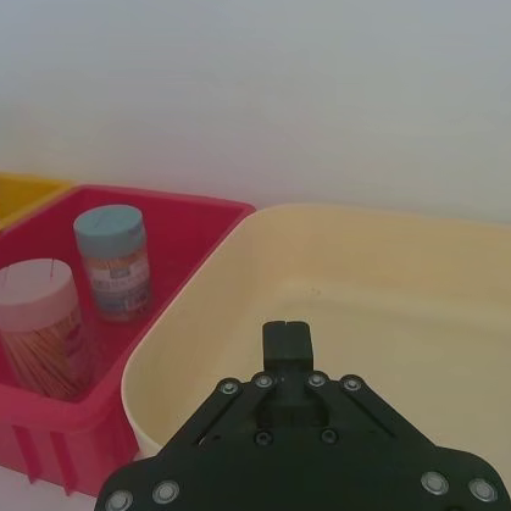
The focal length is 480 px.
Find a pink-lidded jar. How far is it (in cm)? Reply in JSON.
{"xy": [29, 295], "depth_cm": 26.4}
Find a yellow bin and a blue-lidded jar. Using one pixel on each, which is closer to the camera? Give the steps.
Yellow bin: at (16, 195), depth ≈ 46.2 cm
Blue-lidded jar: at (109, 231), depth ≈ 33.4 cm
Compare the depths: 33.4 < 46.2
Closer: blue-lidded jar
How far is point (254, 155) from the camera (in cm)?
43.6
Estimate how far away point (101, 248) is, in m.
0.334
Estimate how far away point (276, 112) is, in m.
0.409
